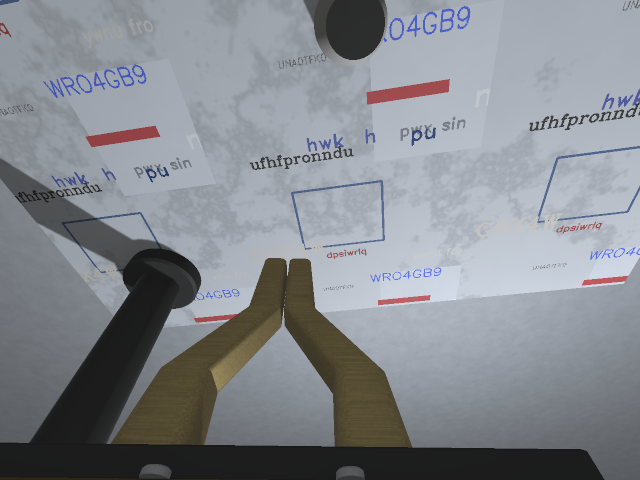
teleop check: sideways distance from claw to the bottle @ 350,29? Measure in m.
About 0.03 m right.
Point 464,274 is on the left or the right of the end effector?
The answer is right.
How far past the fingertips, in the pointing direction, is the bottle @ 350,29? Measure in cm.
Approx. 10 cm.
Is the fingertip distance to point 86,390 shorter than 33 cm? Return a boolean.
True
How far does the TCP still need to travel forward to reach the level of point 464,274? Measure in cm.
Roughly 21 cm.
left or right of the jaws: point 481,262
The answer is right.
